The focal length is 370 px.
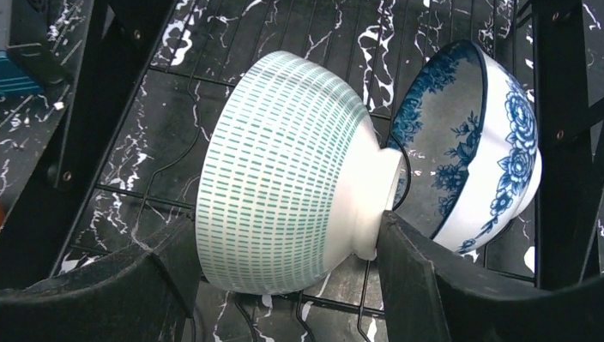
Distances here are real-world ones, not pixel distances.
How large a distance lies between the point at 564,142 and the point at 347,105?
16.0 cm

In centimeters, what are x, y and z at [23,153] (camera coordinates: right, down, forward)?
(-19.2, -1.2, 25.9)

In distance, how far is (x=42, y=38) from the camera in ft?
0.934

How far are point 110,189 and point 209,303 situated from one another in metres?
0.101

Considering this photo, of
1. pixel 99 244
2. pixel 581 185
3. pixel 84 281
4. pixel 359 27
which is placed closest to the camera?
pixel 84 281

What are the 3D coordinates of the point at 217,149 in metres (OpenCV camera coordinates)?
(-0.027, -0.007, 0.122)

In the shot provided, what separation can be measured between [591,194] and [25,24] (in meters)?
0.368

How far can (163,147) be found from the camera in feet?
0.872

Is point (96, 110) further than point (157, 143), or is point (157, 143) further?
point (157, 143)

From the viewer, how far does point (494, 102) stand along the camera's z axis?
0.475 ft

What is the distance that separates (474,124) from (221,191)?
16.8 centimetres

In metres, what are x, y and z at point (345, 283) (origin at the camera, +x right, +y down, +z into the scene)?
(0.028, 0.072, 0.238)

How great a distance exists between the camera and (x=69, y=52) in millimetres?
290

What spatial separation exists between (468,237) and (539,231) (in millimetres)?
103

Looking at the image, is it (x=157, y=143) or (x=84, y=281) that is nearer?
(x=84, y=281)

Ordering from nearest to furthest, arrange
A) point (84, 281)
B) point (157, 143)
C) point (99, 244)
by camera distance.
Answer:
1. point (84, 281)
2. point (99, 244)
3. point (157, 143)

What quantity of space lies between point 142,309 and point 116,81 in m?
0.178

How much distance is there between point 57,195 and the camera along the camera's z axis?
0.196m

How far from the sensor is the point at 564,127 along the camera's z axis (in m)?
0.223

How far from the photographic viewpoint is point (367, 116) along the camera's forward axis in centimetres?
15.5

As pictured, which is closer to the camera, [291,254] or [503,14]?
[291,254]

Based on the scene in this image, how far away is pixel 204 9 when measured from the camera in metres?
0.310

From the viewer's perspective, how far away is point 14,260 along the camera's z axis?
181 mm
